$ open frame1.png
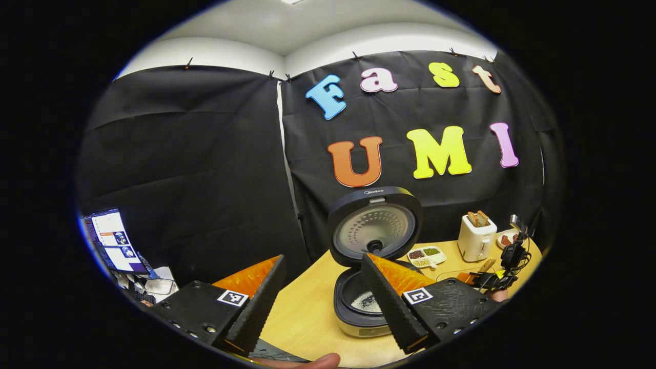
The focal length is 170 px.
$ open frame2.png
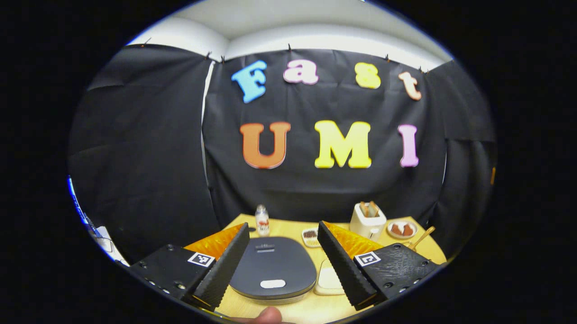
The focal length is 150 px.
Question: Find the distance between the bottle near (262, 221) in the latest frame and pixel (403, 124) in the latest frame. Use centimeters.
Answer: about 97.6 cm

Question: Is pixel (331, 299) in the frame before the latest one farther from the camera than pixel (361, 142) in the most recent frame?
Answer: no

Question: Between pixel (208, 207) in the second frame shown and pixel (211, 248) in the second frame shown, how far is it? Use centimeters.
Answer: about 102.3 cm

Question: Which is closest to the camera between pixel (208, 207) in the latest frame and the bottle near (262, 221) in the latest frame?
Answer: the bottle near (262, 221) in the latest frame

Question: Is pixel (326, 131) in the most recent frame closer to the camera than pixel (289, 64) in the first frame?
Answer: yes

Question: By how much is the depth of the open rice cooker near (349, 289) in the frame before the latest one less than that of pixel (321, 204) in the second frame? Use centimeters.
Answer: 45.4 cm

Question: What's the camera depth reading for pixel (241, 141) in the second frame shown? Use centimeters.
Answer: about 84.3 cm

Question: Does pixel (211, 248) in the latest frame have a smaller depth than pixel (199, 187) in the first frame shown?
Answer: yes

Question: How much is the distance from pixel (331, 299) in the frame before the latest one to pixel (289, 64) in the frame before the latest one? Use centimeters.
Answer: about 202.2 cm

